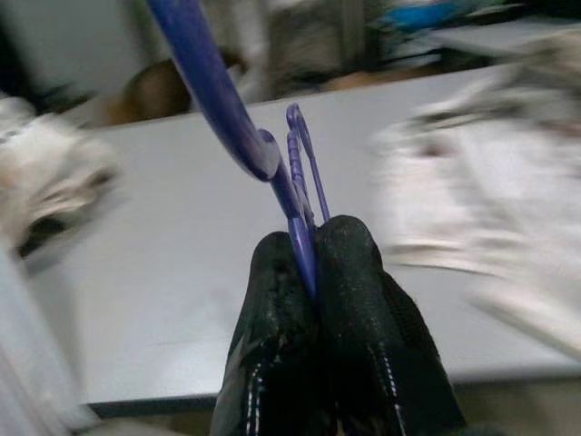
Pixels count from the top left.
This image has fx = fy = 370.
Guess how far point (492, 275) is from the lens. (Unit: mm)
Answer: Looks like 241mm.
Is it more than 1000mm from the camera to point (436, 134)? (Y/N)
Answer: N.
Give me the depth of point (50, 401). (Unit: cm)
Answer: It's 22.3cm away.
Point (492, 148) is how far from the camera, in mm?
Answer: About 362mm from the camera.
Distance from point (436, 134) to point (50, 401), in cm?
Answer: Estimated: 43.9cm.
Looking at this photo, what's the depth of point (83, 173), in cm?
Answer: Approximately 44.4cm.
